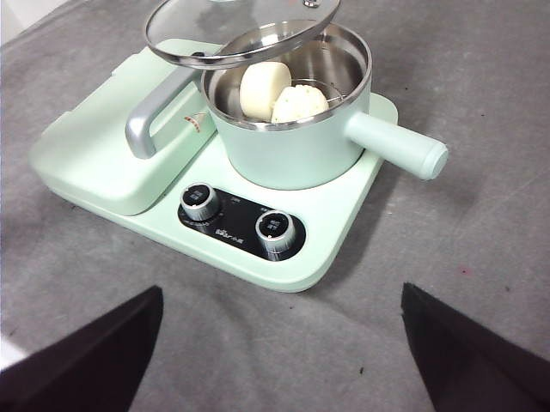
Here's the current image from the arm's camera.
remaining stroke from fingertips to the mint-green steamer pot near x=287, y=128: 212 mm.
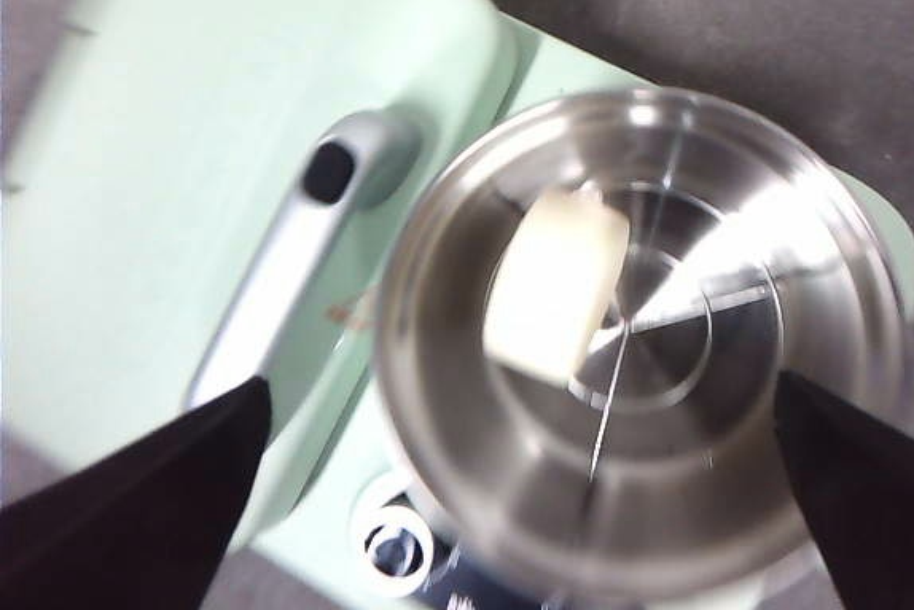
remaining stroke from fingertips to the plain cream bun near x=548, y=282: 94 mm.
